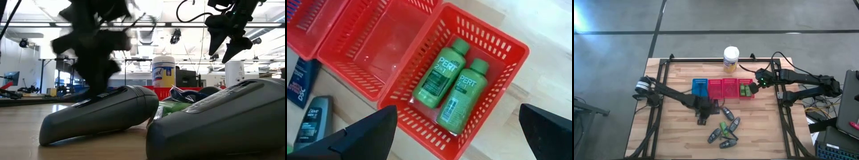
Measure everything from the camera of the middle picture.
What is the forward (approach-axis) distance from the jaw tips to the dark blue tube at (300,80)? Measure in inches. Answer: 7.2
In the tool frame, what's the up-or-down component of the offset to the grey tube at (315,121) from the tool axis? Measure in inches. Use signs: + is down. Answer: +3.5
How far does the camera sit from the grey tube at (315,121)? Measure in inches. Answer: 10.5
